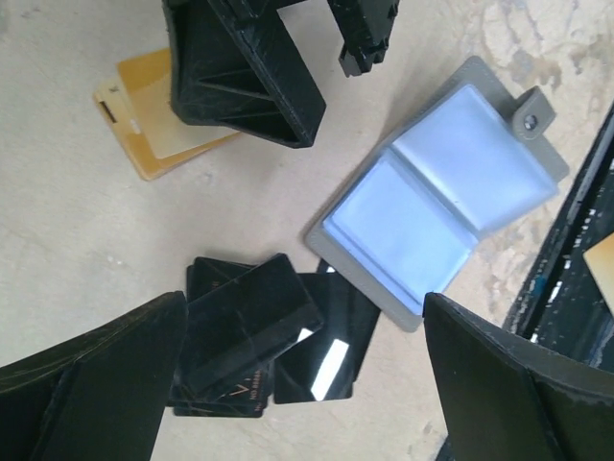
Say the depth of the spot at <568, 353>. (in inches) 12.4 in
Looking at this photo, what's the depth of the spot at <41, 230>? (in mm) 228 mm
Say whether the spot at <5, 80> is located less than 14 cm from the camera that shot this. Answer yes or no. No
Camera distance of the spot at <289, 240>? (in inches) 10.3 in
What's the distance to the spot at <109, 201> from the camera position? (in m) 0.235 m
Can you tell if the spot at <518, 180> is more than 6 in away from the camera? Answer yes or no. Yes
